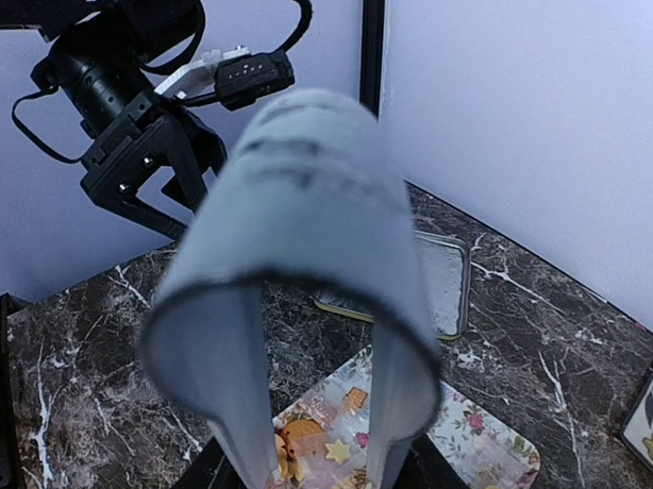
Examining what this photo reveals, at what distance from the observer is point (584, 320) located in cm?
39.7

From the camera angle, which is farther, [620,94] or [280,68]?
[620,94]

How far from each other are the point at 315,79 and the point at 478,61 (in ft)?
0.916

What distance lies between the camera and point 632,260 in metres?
0.396

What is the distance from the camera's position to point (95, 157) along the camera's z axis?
0.182 meters

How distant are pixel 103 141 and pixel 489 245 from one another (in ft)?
1.693

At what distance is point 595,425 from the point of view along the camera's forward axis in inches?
11.05

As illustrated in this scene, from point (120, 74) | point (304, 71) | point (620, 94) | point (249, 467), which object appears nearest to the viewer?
point (249, 467)

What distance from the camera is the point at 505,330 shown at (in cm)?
39.3

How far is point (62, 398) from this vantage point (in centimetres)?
29.4

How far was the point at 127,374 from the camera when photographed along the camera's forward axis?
1.086 feet

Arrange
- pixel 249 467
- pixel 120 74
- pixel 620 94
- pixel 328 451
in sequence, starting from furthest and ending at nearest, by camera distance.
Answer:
1. pixel 620 94
2. pixel 328 451
3. pixel 120 74
4. pixel 249 467

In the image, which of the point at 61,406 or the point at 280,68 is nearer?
the point at 280,68

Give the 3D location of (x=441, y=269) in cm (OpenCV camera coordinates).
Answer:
(15.6, 3.4, 47.6)

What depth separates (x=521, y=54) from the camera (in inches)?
16.81

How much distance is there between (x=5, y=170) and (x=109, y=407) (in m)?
0.331

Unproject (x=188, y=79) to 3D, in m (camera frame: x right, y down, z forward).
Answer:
(-0.092, -0.111, 0.215)

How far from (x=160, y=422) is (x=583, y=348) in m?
0.484

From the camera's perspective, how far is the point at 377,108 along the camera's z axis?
69.0 centimetres

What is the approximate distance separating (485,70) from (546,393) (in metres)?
0.459

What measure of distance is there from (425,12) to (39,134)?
2.018 ft

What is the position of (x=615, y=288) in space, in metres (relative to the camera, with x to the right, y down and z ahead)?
(0.440, 0.067, 0.432)

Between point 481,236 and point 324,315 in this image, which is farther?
point 481,236
